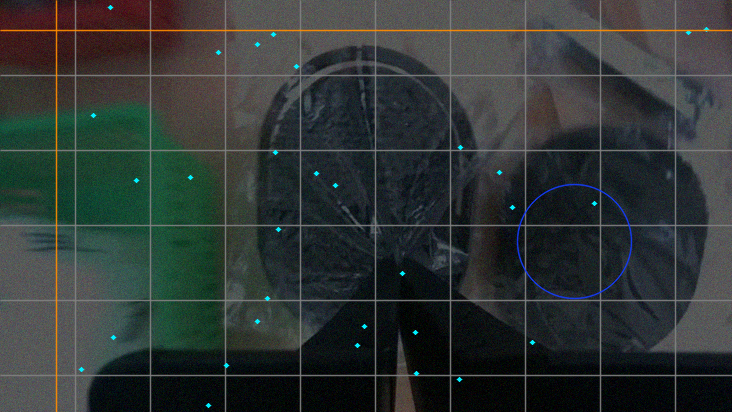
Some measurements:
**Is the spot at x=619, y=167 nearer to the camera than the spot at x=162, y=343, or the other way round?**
spot at x=162, y=343

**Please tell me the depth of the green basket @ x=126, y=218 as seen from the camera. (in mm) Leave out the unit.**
182

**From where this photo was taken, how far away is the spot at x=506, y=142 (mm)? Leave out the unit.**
163

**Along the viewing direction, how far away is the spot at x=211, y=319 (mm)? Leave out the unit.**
159

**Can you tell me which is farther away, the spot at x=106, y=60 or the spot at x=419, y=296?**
spot at x=106, y=60

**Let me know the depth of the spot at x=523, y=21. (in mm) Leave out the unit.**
164

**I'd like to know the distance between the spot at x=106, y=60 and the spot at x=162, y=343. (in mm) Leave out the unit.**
152

